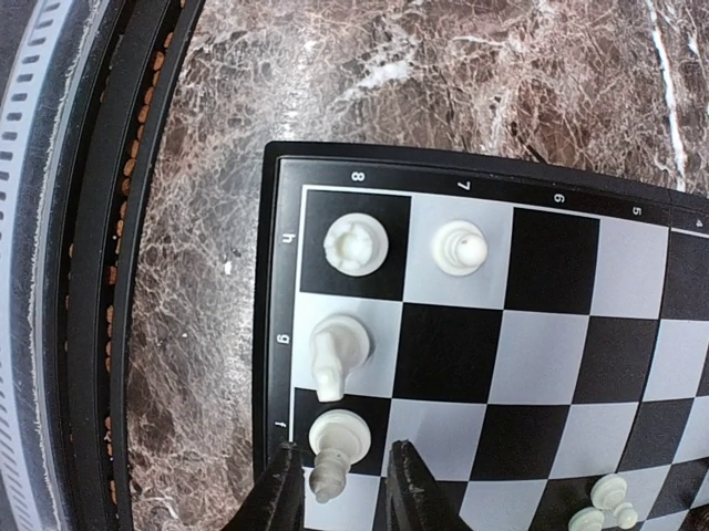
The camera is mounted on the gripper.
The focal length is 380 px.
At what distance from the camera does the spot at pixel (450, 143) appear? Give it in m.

0.122 m

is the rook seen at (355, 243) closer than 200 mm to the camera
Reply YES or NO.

YES

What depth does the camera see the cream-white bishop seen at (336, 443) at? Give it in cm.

10.5 cm

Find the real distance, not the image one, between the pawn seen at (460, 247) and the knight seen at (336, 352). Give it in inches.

1.9 in

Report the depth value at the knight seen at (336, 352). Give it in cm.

9.0 cm

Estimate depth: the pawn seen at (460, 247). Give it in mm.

106 mm

